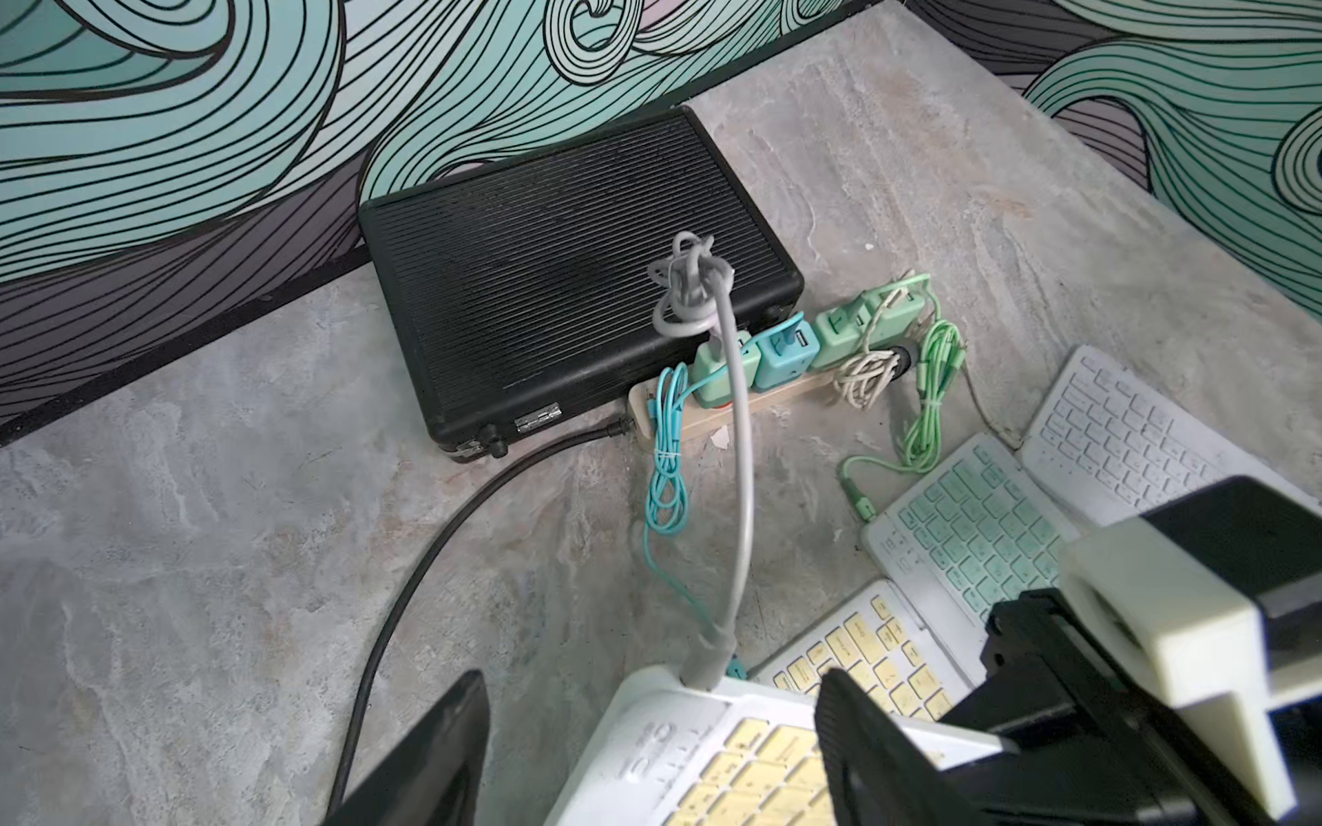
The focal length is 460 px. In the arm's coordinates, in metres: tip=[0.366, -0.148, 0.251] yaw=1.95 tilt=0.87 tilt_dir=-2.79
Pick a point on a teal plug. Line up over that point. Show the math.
Teal plug: at (792, 348)
Spot straight below the gripper: (649, 670)
Offset right in the picture: about 0.100 m
Offset up in the picture: about 0.176 m
Picture right, in the arm's axes = (cos(yaw), sin(yaw)) = (cos(1.95), sin(1.95)) = (-0.370, 0.929)
Picture up, in the arm's axes = (-sin(yaw), cos(yaw)) = (-0.929, -0.370)
Move = offset right * picture right + offset up * picture up = 0.100 * (-0.370, 0.929) + 0.176 * (-0.929, -0.370) = (-0.201, 0.028) m
Goal = tip + move = (0.366, -0.148) + (-0.201, 0.028) = (0.165, -0.120) m
Length of the move = sqrt((-0.201)^2 + 0.028^2) = 0.203 m
Lined up before moving (within 0.02 m)? 0.203 >= 0.02, so no
